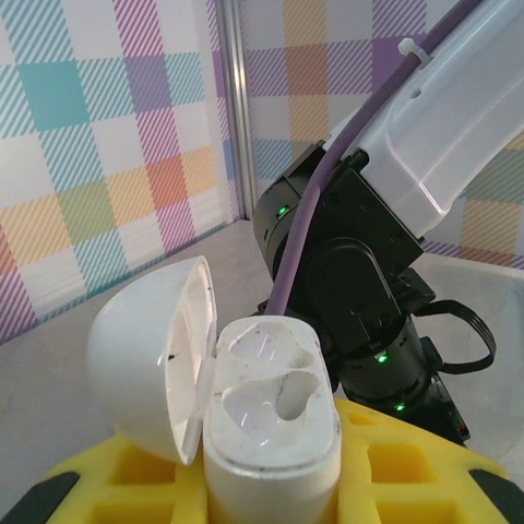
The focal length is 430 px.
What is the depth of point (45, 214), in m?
0.631
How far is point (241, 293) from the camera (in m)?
0.655
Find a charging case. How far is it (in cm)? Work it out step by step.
Pixel: (249, 390)
Endpoints: (118, 294), (334, 486)
Size in pixels = √((334 − 118)² + (486 − 294)²) = 289 px
Physical size ≈ 4.3 cm
Depth = focal length × physical size / size in pixels = 430 × 4.3 / 289 = 6.4 cm
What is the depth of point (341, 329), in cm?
20.6
